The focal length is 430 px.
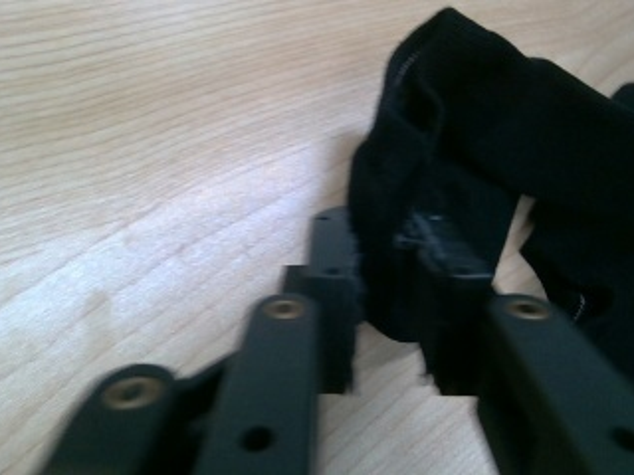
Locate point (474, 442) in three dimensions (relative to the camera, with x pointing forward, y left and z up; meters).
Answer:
(0.120, -0.045, -0.058)

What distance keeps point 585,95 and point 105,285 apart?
0.429ft

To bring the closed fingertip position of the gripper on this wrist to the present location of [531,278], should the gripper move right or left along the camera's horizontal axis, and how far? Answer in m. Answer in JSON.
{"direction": "right", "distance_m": 0.054}

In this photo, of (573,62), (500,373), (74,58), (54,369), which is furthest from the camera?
(573,62)

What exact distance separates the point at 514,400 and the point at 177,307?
8.2 centimetres

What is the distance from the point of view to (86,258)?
10.9 centimetres

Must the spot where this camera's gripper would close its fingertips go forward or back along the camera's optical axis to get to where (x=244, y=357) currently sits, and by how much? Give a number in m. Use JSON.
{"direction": "back", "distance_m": 0.049}

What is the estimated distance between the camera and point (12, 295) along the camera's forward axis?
0.103 meters

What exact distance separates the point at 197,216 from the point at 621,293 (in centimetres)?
13.2

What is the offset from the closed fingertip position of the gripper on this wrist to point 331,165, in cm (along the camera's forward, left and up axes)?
(2.3, 1.0, 2.4)

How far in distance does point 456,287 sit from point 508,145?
6.9cm

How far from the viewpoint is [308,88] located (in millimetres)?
139

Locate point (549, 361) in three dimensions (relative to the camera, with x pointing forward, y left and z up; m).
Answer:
(0.058, -0.032, -0.017)

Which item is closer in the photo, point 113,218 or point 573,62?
point 113,218

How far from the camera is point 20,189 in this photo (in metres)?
0.110

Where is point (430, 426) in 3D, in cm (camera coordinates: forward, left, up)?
(11.8, -3.2, -5.3)

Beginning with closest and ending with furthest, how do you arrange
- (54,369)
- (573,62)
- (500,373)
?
1. (500,373)
2. (54,369)
3. (573,62)

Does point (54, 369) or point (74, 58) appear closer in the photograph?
point (54, 369)

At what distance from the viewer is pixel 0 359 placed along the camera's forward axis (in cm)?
9.9

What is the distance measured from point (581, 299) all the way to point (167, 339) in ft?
0.398

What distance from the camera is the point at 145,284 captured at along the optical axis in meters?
0.111

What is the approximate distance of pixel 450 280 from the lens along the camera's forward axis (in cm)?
7.4

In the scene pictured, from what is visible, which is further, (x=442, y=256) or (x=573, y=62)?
(x=573, y=62)

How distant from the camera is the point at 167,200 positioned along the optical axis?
118 mm

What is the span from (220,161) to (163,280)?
0.037m

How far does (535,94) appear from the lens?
4.67 inches

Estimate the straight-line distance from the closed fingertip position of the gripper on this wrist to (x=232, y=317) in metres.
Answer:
0.041
